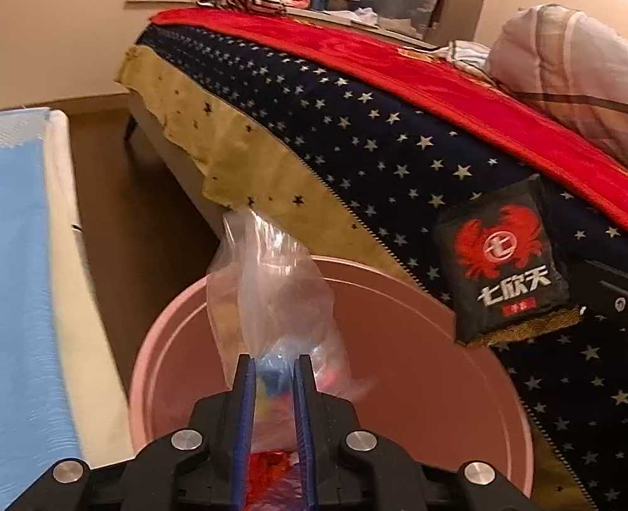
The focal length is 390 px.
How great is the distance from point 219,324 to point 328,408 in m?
0.058

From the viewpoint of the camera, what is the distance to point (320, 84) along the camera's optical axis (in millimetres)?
366

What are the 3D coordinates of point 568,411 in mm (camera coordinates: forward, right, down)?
(210, 180, 104)

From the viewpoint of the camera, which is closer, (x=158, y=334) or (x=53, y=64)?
(x=158, y=334)

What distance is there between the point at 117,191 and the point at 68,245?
855 millimetres

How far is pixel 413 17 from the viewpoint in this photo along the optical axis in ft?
6.630

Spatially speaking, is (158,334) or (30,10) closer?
(158,334)

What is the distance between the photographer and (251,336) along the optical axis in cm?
12.3

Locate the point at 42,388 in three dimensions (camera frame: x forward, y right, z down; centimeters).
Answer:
(13.9, -12.4, 6.1)

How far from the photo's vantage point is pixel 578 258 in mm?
206

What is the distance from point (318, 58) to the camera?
1.244ft

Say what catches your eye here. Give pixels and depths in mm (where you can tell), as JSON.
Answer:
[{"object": "pink basin", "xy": [478, 394], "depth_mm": 263}, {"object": "clear plastic bag", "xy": [270, 294]}]

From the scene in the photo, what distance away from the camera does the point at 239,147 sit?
1.602 feet

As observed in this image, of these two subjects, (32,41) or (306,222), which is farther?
(32,41)

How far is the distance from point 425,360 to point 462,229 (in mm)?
141

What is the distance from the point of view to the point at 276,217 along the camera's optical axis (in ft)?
1.444

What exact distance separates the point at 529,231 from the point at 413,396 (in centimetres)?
19.1

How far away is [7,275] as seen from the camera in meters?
0.188
